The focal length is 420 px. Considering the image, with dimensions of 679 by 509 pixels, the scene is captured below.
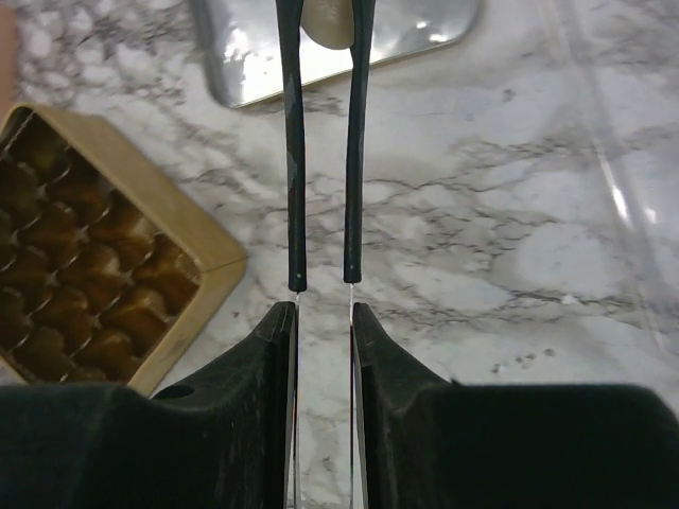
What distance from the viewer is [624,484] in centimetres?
2.9

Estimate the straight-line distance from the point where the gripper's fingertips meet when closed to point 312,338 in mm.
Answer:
168

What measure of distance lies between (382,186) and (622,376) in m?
0.197

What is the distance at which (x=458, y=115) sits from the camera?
10.31 inches

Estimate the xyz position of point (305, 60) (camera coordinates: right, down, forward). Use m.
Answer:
(-0.025, -0.132, 0.277)

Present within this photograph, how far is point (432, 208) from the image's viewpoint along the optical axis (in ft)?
0.903

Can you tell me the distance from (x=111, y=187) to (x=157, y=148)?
0.054m

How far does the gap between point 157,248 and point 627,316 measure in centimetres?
30.8

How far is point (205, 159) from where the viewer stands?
30.9 cm

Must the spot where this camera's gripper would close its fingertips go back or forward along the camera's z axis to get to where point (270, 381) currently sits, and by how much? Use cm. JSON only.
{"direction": "back", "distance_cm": 5.7}

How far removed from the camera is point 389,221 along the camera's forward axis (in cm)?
28.3

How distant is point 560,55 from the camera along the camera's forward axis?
0.243m

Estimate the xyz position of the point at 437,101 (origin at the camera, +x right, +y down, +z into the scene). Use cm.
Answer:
(6.0, -9.9, 26.4)

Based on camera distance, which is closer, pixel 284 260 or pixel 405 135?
pixel 405 135

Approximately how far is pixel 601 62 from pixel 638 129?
45mm

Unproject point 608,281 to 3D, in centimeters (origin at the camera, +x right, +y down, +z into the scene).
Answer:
(16.5, 1.5, 25.6)

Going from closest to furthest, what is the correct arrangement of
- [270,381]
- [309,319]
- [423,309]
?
[270,381]
[423,309]
[309,319]

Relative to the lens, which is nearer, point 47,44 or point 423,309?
point 423,309

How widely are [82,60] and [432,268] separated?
312mm

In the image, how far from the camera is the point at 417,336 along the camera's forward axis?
29.1 cm

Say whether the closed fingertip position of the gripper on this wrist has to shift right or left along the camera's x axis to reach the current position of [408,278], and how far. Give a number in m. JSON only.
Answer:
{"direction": "right", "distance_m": 0.051}

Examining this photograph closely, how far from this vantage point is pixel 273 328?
4.48 inches

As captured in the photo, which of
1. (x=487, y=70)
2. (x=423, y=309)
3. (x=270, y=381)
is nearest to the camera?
(x=270, y=381)

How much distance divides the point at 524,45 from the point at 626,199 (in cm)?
11.1

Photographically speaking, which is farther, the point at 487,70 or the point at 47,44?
the point at 47,44

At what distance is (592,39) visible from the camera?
23.8 cm

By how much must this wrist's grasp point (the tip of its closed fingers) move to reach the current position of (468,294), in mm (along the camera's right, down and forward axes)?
(90, 5, 129)
